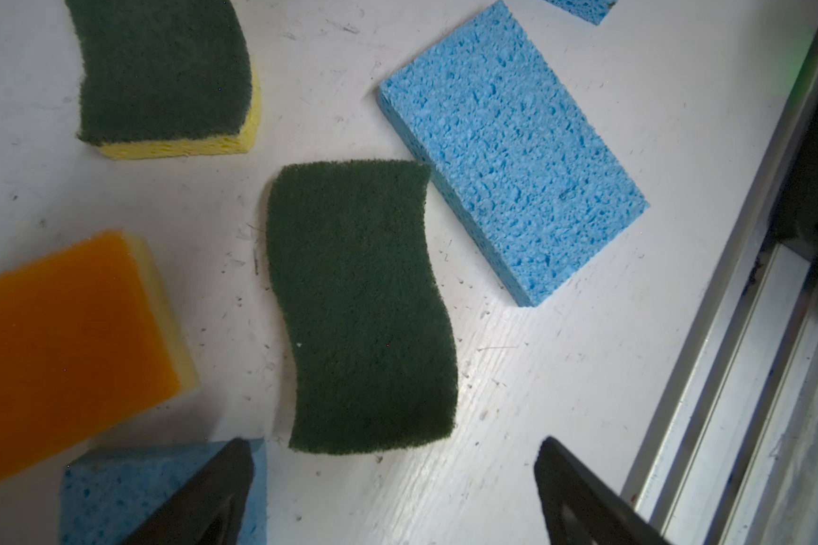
Q1. If the photo were rotated 90 degrees clockwise, would the dark green sponge at (x=363, y=307) appear below or above the blue sponge at (x=539, y=191)? Answer in JSON.
A1. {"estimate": "above"}

Q2. Is the gripper's right side, from the camera's view, the side facing the orange sponge at (x=64, y=353)? Answer in JSON.
A2. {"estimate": "no"}

Q3. For someone standing across from the camera and looking straight back at it, is the blue sponge at (x=539, y=191) to the left or right of the dark green sponge at (x=363, y=307)? Answer in JSON.
A3. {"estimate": "left"}

Q4. Which edge of the photo, right or left, is the orange sponge at (x=64, y=353) farther from? Answer in JSON.
A4. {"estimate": "right"}

